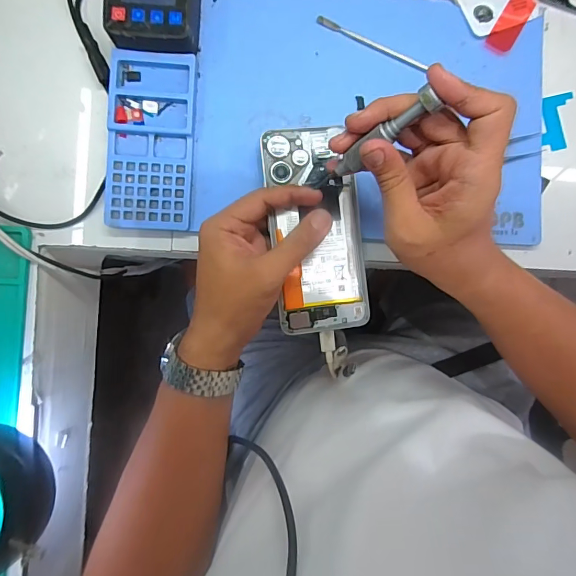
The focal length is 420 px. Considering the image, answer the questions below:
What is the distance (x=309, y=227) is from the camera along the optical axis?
0.310m

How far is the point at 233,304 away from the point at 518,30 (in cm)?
35.1

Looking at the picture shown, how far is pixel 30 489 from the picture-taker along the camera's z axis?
0.965 feet

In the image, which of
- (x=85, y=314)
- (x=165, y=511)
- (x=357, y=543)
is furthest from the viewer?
(x=85, y=314)

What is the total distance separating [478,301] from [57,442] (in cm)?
40.4

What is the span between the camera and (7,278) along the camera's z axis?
1.225 feet

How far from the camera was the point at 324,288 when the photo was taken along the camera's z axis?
13.62 inches

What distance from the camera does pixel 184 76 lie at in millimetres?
361

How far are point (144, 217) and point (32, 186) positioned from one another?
0.107 metres

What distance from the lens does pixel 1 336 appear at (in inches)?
14.75

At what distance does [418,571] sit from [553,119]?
0.377 metres

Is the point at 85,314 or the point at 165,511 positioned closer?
the point at 165,511

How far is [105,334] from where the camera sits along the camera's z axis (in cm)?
75.4

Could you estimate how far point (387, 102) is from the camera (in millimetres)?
254

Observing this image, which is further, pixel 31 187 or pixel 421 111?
pixel 31 187

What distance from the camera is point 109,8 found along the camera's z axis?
337 millimetres

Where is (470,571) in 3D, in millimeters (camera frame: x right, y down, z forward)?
(88, 135, 203)

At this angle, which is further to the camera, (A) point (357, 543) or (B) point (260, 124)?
(B) point (260, 124)

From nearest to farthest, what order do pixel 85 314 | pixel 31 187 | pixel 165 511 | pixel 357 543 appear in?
pixel 357 543
pixel 165 511
pixel 31 187
pixel 85 314

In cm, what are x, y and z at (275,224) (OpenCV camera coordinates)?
(-0.9, -5.3, 34.2)

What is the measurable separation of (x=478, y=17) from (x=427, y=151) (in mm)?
190

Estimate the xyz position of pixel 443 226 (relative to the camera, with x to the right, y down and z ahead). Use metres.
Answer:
(0.097, -0.038, 0.253)

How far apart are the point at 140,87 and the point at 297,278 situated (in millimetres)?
212
